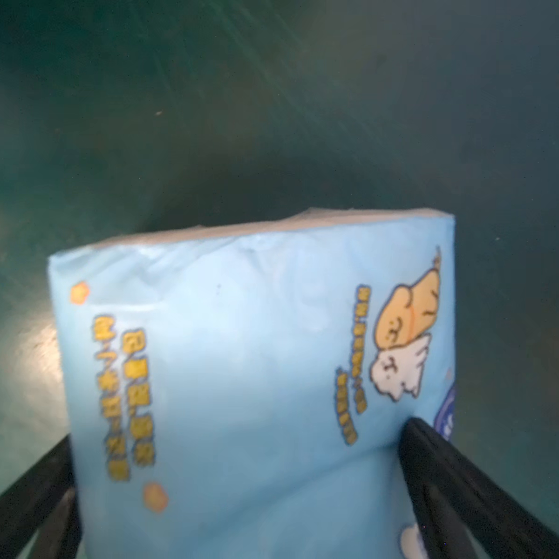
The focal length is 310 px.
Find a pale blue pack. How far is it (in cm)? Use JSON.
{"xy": [256, 346], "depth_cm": 6.7}
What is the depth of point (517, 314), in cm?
13.0
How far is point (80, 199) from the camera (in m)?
0.123
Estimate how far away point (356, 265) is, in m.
0.071
